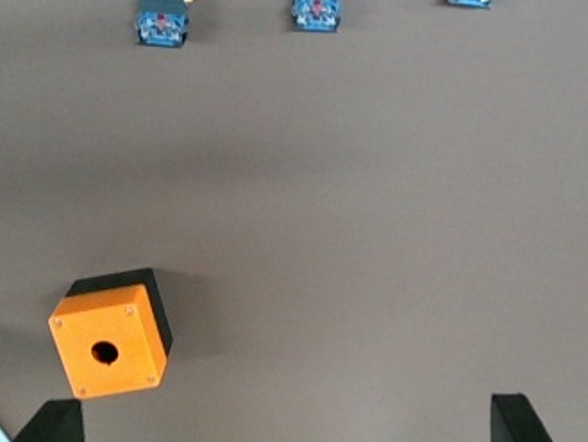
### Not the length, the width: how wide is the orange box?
My estimate is 89 millimeters.

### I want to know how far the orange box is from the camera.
That's 549 millimeters.

